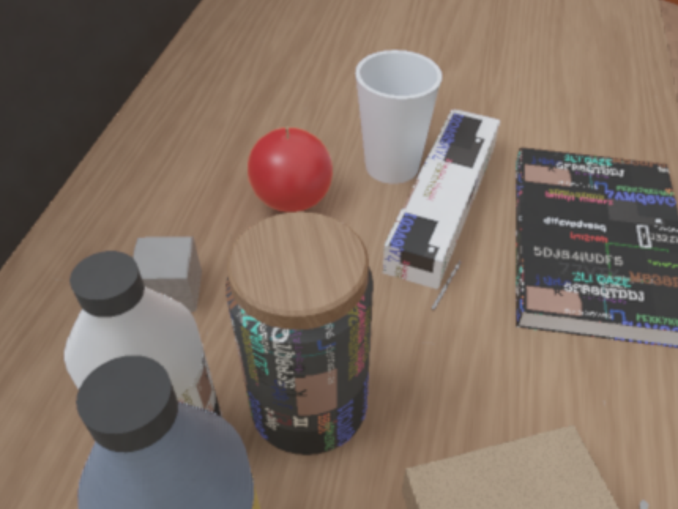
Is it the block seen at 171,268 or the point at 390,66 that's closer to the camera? block seen at 171,268
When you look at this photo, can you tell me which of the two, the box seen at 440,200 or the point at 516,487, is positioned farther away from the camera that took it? box seen at 440,200
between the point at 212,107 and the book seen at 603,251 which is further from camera point at 212,107
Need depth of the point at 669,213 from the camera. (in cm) 56.1
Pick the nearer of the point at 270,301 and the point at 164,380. point at 164,380
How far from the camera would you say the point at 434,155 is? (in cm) 59.1
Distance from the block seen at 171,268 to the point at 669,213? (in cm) 41.5
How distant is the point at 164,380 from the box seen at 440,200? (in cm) 36.7
